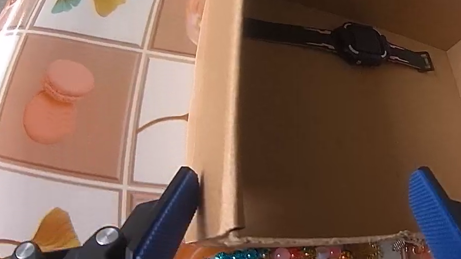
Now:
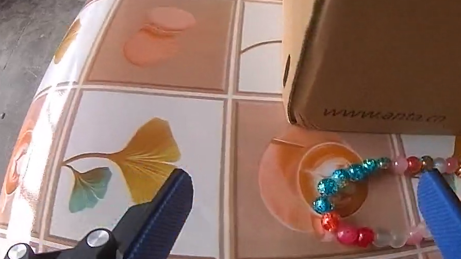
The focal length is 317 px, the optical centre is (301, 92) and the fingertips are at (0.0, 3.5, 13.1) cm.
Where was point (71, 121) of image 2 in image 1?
out of view
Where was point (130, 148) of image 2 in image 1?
[38, 238]
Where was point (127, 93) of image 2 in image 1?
[28, 175]
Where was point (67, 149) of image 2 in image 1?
out of view
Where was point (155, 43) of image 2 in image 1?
[54, 112]
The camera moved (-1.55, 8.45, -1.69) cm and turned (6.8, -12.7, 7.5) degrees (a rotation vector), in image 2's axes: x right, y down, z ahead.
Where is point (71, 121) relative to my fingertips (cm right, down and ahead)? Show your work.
Same point in image 1: out of view, so can't triangulate
Depth ≈ 15.4 cm
Right of the camera ≈ -13.8 cm
Down from the camera ≈ 1.7 cm
Offset = (right, down, depth) − fingertips = (-13.8, 1.7, 15.4) − (0.0, 3.5, 13.1) = (-13.8, -1.8, 2.3) cm
Would closing now pinch that exact spot? no
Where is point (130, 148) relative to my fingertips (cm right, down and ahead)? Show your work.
Same point in image 1: (38, 238)
Lens distortion: too large to triangulate
Depth ≈ 15.4 cm
Right of the camera ≈ -9.4 cm
Down from the camera ≈ 3.1 cm
Offset = (right, down, depth) − fingertips = (-9.4, 3.1, 15.4) − (0.0, 3.5, 13.1) = (-9.4, -0.4, 2.3) cm
Would closing now pinch that exact spot? no
